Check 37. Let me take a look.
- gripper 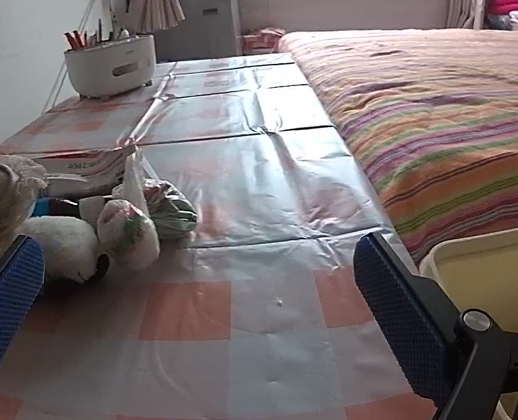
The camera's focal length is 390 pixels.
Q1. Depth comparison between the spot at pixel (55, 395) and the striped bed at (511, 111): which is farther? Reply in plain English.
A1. the striped bed at (511, 111)

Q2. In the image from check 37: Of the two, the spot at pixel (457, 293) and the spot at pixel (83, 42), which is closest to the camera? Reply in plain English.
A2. The spot at pixel (457, 293) is the nearer one.

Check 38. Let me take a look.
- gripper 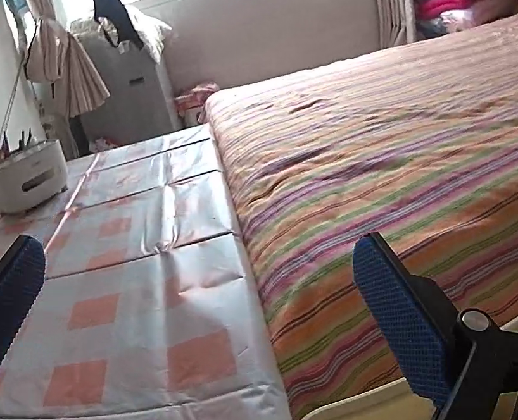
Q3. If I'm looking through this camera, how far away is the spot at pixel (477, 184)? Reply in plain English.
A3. I'd estimate 15.7 inches.

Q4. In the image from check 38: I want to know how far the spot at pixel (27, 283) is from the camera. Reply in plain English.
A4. Maybe 3.8 inches.

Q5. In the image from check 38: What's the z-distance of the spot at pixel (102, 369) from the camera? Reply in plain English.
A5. Roughly 11.7 inches.

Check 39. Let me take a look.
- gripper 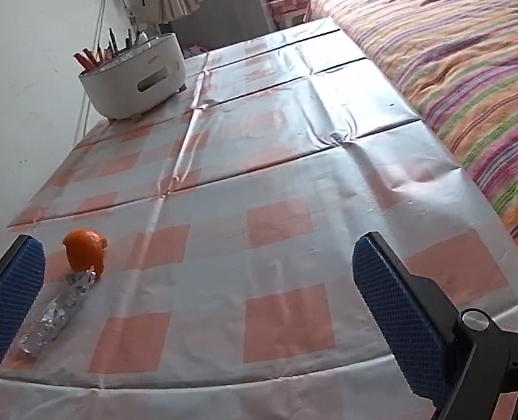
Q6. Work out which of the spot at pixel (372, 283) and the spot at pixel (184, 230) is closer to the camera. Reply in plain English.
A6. That's the spot at pixel (372, 283).

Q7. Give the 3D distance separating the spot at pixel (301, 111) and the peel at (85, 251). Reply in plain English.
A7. About 12.6 inches.

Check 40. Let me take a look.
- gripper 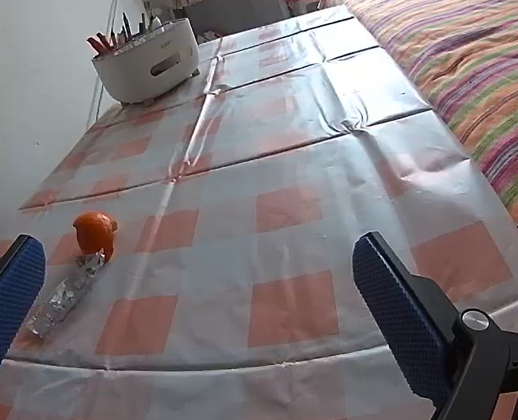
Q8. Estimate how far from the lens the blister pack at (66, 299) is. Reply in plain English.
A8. Somewhere near 12.0 inches.

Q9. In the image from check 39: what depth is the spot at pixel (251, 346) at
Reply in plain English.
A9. About 9.3 inches from the camera.

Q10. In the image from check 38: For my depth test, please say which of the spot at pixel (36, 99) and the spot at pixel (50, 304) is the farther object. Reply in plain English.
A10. The spot at pixel (36, 99) is the more distant one.

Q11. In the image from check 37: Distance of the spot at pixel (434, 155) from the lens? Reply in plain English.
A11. Roughly 15.8 inches.

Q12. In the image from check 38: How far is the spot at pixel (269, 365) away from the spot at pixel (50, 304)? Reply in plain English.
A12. approx 10.9 inches

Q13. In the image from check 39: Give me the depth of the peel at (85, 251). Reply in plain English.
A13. About 12.9 inches.

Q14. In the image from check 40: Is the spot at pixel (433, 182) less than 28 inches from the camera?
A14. yes

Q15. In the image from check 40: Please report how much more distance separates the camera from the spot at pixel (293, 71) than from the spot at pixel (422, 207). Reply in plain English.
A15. by 12.7 inches

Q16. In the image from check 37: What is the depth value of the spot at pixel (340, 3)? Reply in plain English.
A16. It's roughly 96.8 inches from the lens.

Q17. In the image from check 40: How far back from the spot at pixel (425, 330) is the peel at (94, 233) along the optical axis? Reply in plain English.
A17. Depth difference is 10.0 inches.

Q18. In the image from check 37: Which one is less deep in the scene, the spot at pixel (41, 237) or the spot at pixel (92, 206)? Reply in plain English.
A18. Going with the spot at pixel (41, 237).

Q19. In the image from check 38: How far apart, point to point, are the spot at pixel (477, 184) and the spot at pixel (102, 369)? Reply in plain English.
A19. My estimate is 16.7 inches.

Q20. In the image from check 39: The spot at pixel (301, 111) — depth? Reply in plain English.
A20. The spot at pixel (301, 111) sits about 19.7 inches away.

